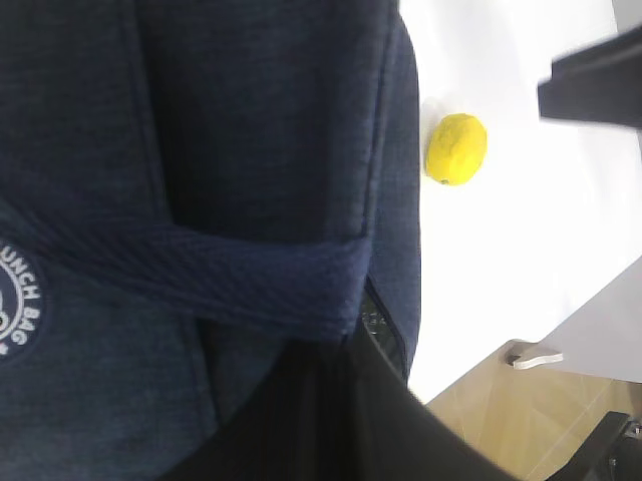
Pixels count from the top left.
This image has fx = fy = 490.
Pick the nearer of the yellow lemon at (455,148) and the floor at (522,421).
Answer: That would be the yellow lemon.
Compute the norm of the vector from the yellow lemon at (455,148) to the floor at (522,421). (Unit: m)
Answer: Approximately 1.600 meters.
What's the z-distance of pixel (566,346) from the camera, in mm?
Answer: Somewhere near 1484 millimeters.
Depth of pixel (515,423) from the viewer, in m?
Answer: Roughly 1.608 meters.
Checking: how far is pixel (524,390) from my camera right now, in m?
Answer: About 1.655 meters.
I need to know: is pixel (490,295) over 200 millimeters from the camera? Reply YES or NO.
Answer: YES
